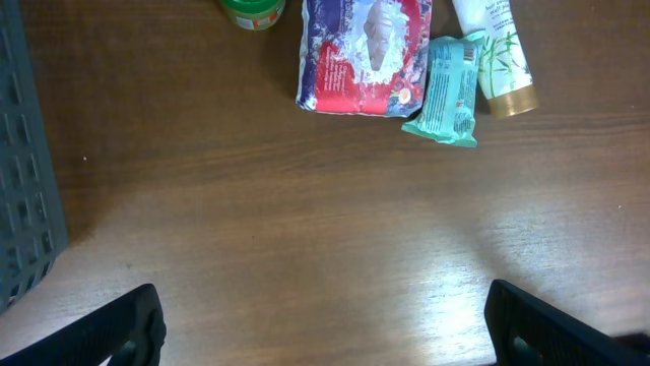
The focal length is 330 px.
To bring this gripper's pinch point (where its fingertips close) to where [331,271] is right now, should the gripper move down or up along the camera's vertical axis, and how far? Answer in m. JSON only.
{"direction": "down", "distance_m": 0.077}

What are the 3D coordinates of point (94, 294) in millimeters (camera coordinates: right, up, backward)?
(-270, -128, -380)

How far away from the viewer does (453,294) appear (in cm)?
44.3

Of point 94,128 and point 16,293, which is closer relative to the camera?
point 16,293

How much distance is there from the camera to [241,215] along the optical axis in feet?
1.271

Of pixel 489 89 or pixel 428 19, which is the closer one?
pixel 428 19

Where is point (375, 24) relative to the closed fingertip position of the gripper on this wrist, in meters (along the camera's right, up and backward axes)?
(0.045, 0.180, -0.207)

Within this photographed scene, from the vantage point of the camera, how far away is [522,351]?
80 mm

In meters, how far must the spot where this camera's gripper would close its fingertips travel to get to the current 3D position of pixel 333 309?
0.352

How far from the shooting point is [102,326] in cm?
7.0

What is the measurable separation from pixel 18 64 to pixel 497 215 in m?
0.553

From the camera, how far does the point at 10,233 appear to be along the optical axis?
278mm

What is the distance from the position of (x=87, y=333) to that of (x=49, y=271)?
40.8 cm

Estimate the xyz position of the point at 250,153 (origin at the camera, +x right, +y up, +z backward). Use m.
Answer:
(-0.087, 0.035, -0.377)

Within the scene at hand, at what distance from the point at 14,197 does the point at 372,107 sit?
33.5 cm

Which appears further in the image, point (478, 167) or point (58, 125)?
point (478, 167)

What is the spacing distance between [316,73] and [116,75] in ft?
0.712

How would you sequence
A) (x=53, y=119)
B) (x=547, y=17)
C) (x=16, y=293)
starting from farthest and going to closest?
1. (x=547, y=17)
2. (x=53, y=119)
3. (x=16, y=293)

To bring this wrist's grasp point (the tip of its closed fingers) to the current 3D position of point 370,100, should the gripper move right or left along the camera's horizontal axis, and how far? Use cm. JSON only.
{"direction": "right", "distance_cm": 4.4}

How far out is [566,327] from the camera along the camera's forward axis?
2.76 inches

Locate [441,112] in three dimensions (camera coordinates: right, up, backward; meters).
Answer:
(0.125, 0.078, -0.359)

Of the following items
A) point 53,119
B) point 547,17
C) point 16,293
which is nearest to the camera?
point 16,293

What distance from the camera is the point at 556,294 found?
464 mm

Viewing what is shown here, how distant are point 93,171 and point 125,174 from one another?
0.107 ft

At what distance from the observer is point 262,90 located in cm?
36.8

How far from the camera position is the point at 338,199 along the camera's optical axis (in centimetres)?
40.0

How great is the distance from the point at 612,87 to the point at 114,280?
66.2cm
